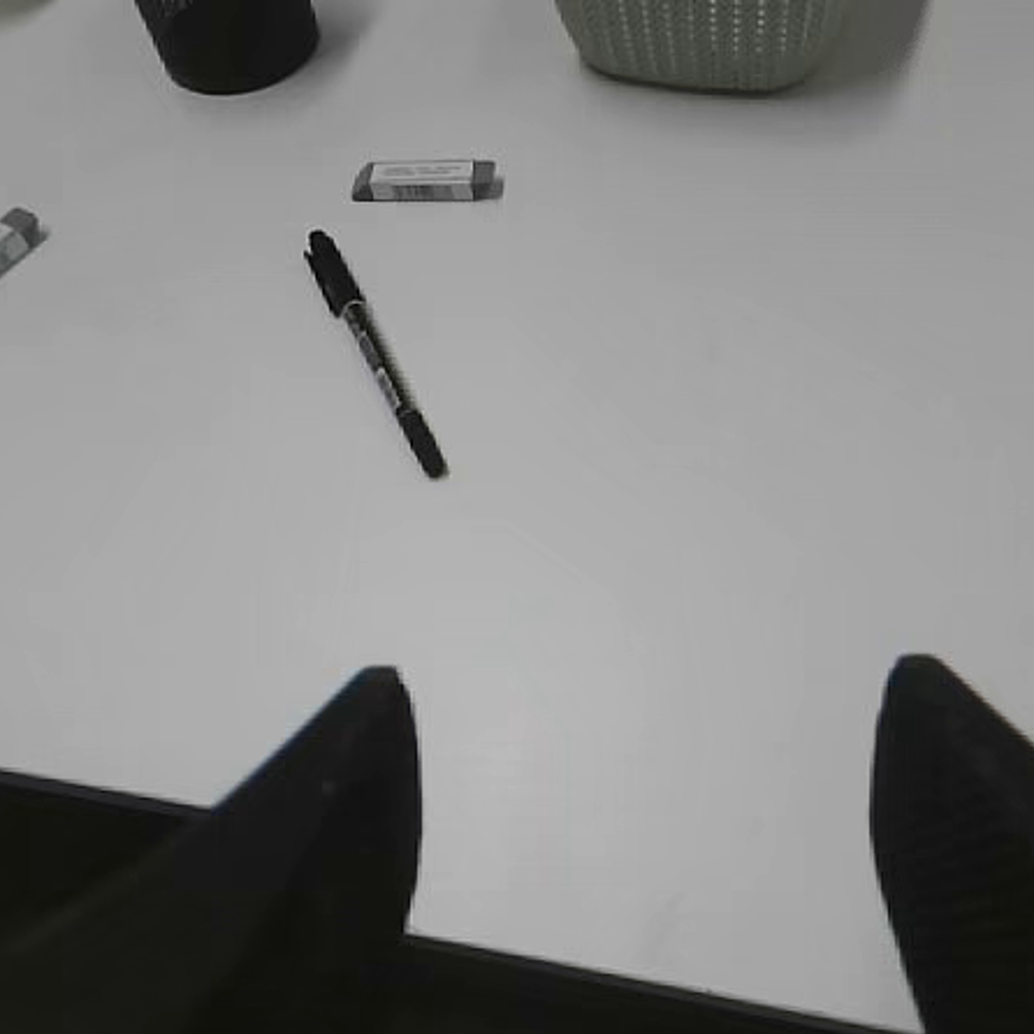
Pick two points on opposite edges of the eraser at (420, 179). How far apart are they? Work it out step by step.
Actual span ≈ 6.3 cm
Edge pixels: (355, 179), (499, 179)
Apparent span = 499 - 355 = 144 px
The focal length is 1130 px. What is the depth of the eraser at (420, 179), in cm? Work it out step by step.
Distance from the camera = focal length · actual span / apparent span = 1130 · 6.3 / 144 = 49.4 cm
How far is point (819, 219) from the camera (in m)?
0.480
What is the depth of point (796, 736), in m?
0.353
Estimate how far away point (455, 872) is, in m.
0.335
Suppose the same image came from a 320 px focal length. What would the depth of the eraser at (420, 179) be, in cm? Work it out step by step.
Distance from the camera = focal length · actual span / apparent span = 320 · 6.3 / 144 = 14.0 cm
